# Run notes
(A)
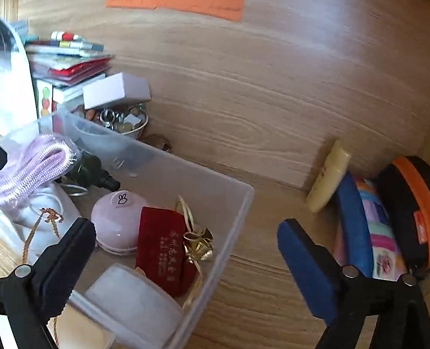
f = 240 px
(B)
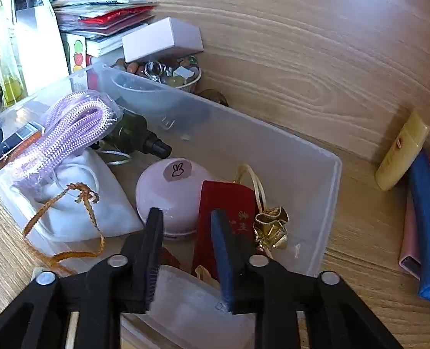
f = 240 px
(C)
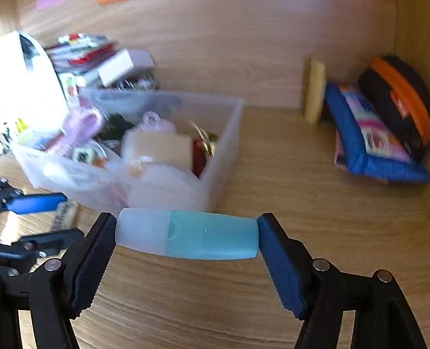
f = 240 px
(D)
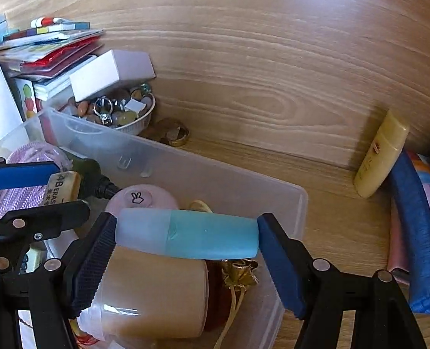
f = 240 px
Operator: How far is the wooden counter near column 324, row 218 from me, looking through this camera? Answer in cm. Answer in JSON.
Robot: {"estimate_cm": 22.5}
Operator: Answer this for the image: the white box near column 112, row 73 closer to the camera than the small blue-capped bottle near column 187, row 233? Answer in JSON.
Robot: {"estimate": false}
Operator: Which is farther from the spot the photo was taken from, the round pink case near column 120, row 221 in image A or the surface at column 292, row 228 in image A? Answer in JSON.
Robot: {"estimate": "round pink case near column 120, row 221 in image A"}
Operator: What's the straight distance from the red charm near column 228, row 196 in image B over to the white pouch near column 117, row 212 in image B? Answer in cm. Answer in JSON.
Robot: {"estimate_cm": 7.9}
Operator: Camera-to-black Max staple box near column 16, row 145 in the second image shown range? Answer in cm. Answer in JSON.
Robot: {"estimate_cm": 13.2}
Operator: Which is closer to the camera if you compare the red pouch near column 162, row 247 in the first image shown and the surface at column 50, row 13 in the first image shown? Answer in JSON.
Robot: {"estimate": "red pouch near column 162, row 247 in the first image shown"}
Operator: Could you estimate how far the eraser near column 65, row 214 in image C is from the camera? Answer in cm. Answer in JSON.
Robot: {"estimate_cm": 17.6}
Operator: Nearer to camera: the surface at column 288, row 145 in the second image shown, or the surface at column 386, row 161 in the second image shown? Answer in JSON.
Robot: {"estimate": "surface at column 288, row 145 in the second image shown"}
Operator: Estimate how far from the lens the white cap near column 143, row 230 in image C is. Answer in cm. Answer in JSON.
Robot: {"estimate_cm": 11.1}
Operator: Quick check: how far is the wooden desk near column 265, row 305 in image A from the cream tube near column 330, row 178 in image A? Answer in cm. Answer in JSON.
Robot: {"estimate_cm": 17.6}
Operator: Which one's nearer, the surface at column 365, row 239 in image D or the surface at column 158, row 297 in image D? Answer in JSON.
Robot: {"estimate": "surface at column 158, row 297 in image D"}
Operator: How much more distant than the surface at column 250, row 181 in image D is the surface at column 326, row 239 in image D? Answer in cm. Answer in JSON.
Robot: {"estimate_cm": 4.8}
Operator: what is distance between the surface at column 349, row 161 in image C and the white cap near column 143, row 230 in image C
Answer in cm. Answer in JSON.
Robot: {"estimate_cm": 22.0}
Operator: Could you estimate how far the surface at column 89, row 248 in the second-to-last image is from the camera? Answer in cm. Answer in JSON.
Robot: {"estimate_cm": 8.2}
